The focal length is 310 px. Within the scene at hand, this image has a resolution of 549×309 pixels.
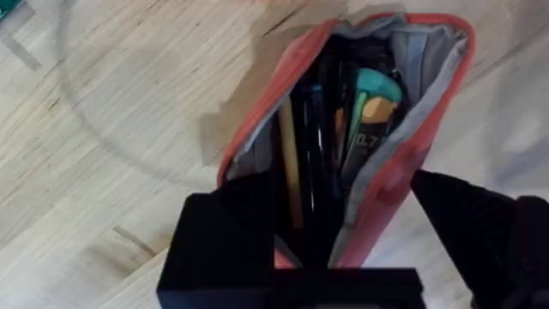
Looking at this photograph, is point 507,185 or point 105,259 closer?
point 105,259

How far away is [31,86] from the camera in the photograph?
0.222 metres

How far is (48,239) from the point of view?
27.0cm

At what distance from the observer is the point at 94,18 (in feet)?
0.691

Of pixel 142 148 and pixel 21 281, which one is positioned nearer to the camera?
pixel 142 148

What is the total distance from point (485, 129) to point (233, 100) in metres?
0.224

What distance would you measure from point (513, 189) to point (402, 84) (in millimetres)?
197

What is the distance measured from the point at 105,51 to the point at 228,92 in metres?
0.090

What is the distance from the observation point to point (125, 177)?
0.256 m

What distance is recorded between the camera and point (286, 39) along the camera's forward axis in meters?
0.230

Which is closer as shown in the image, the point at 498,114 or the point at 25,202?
the point at 25,202

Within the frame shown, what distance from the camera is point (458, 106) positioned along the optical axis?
10.53 inches

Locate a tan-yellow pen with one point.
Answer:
(290, 167)

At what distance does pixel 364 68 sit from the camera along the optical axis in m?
0.219

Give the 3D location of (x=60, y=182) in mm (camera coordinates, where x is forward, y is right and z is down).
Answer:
(251, -170, 20)

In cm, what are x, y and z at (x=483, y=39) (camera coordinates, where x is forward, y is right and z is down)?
(24.7, 16.8, -9.4)

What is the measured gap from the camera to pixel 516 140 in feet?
0.945

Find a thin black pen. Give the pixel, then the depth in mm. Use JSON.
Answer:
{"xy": [313, 147], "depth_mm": 222}
